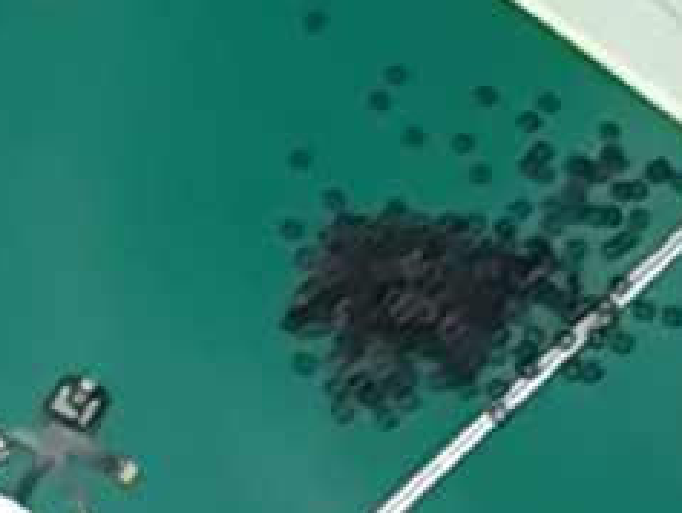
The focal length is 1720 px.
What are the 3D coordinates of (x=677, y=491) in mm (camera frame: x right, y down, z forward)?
(64, 45, 348)

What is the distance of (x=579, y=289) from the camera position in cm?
36.9

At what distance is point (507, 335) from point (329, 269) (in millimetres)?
39

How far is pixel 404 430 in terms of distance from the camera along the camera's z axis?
0.349m

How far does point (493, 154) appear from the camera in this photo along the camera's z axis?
386 millimetres

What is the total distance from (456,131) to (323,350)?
0.065 m

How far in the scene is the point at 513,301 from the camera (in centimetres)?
36.3

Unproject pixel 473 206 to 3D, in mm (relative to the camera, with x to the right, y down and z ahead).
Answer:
(28, -11, 378)

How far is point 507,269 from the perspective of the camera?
365 millimetres

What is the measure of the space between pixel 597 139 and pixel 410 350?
0.071m

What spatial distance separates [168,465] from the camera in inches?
13.24

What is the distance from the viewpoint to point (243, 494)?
33.5cm

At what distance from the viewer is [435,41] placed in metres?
0.401

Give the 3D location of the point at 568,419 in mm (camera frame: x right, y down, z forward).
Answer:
(45, 32, 354)

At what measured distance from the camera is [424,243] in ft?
1.187
